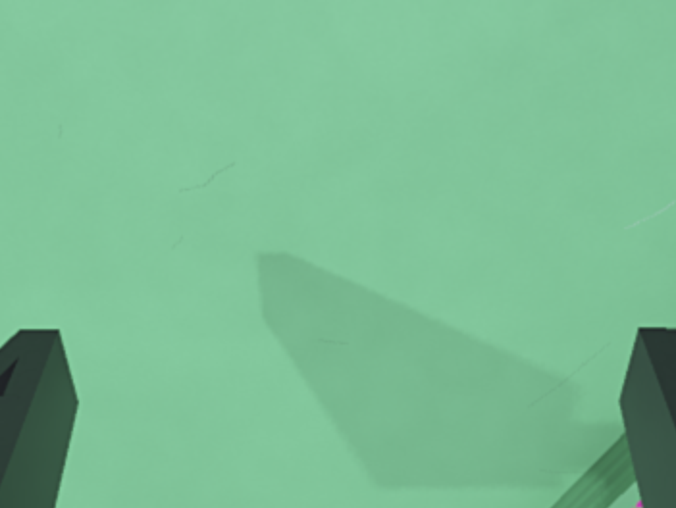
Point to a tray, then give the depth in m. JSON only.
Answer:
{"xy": [338, 110], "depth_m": 0.133}

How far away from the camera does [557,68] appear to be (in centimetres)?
12.8

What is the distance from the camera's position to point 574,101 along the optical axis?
0.432 feet

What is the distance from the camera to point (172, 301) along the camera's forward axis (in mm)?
159

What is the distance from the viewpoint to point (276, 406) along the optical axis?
0.584 ft

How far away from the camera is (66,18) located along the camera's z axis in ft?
0.404

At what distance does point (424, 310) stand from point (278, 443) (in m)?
0.043

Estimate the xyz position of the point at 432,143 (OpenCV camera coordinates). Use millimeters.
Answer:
(13, -15, 137)

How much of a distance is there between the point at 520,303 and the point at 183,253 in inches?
2.13

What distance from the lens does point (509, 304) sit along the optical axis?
160mm

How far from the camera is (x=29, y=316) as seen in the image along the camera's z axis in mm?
162

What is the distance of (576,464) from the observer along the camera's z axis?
0.624ft

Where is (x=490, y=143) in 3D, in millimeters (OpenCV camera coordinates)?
(21, -15, 137)
